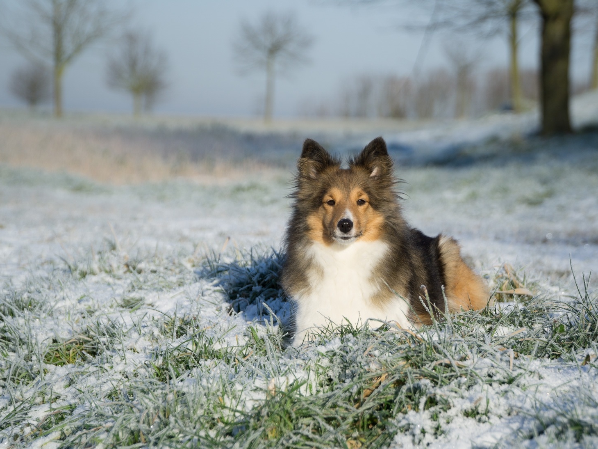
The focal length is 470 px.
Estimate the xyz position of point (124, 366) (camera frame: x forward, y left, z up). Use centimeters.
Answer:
(301, 108, -88)

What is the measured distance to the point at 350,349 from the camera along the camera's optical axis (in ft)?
8.62

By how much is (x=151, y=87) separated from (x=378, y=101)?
31.2 metres

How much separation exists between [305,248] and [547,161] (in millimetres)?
10741

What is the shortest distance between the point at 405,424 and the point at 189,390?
109 centimetres

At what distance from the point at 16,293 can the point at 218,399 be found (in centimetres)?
241

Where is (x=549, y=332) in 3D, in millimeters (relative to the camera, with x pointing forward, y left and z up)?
(2689, -1483, -637)

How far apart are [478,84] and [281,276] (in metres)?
66.9

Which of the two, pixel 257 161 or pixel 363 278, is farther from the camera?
pixel 257 161

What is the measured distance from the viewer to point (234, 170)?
48.5 ft

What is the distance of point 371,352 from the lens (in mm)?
2606

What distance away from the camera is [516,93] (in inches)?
916

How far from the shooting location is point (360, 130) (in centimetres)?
3817

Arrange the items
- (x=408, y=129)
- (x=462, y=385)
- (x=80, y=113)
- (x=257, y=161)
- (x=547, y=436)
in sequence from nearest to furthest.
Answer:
(x=547, y=436), (x=462, y=385), (x=257, y=161), (x=408, y=129), (x=80, y=113)

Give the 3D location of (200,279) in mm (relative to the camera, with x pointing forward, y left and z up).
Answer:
(4179, 854, -481)

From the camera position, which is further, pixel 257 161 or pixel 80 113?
pixel 80 113

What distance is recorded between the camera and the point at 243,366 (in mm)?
2700

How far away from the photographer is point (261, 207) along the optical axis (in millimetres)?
10245

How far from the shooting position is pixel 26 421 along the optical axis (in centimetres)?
273

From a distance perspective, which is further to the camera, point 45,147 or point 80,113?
point 80,113

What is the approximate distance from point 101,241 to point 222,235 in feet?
4.69

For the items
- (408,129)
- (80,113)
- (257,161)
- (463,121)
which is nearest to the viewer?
(257,161)

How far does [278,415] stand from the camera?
2282 mm
